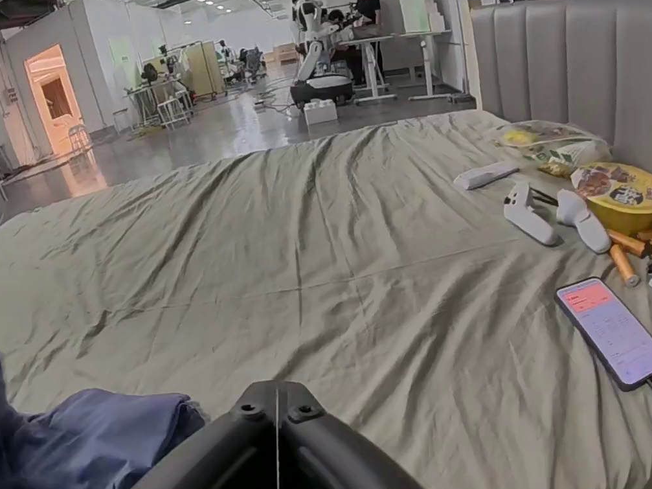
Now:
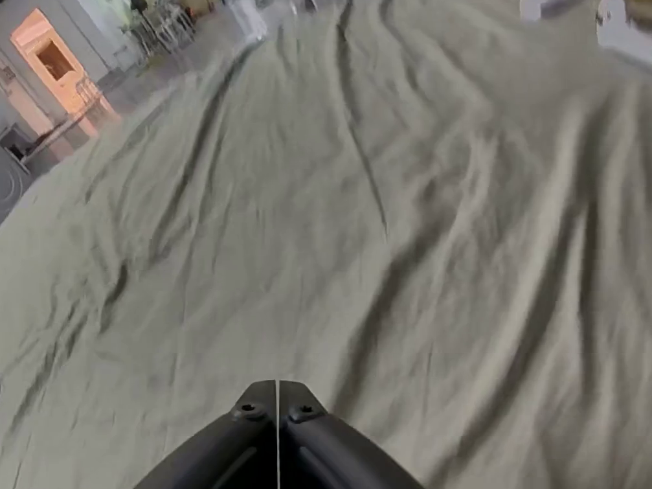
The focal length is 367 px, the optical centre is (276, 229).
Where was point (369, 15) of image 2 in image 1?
[339, 161]
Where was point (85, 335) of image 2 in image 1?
[63, 356]
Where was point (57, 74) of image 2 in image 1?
[55, 112]
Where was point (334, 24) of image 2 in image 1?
[310, 162]
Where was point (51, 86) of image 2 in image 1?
[46, 122]
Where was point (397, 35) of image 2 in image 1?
[354, 186]
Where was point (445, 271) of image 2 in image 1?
[330, 359]
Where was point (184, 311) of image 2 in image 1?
[149, 355]
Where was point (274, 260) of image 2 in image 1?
[222, 334]
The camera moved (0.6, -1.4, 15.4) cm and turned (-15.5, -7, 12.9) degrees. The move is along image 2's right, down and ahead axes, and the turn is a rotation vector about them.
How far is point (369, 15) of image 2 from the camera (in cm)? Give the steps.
Match in image 1: (339, 161)
Lens distortion: too large to triangulate
Depth by eye: about 65.9 cm
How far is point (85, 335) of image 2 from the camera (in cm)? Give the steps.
Match in image 1: (63, 356)
Lens distortion: too large to triangulate
Depth by eye: about 38.9 cm
